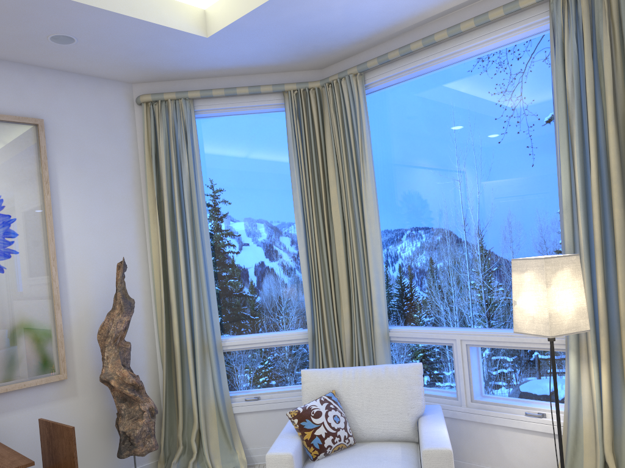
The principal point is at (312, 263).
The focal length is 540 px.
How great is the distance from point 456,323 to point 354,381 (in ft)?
2.32

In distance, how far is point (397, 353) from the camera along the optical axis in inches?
128

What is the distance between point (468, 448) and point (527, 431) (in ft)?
1.19

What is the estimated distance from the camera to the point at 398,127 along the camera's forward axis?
10.5ft

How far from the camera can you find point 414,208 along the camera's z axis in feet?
10.4

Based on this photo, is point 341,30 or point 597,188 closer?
point 597,188

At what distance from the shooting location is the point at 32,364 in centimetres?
292

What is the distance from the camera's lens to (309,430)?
2.52 metres

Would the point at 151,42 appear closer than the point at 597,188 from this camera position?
No

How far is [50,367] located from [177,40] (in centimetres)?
191

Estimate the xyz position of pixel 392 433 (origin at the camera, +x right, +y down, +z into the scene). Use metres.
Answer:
(0.39, 0.84, 2.64)

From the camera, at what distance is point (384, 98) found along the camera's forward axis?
10.7 ft

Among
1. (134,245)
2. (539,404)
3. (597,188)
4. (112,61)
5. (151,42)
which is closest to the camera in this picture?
(597,188)

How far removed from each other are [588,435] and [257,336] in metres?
1.95

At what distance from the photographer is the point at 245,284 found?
3.55 m

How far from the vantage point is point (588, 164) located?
2.39m

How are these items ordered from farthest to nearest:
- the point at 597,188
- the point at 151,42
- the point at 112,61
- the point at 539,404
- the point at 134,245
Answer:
the point at 134,245
the point at 112,61
the point at 151,42
the point at 539,404
the point at 597,188

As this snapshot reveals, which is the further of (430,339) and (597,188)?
(430,339)

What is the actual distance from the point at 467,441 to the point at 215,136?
2.41 metres

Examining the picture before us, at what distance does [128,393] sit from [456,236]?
2.02 meters

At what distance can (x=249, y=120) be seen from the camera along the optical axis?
355 centimetres

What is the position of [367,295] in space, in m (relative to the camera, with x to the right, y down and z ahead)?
(0.33, 0.20, 3.31)

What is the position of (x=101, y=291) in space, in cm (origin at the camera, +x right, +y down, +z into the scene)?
(-126, 17, 322)
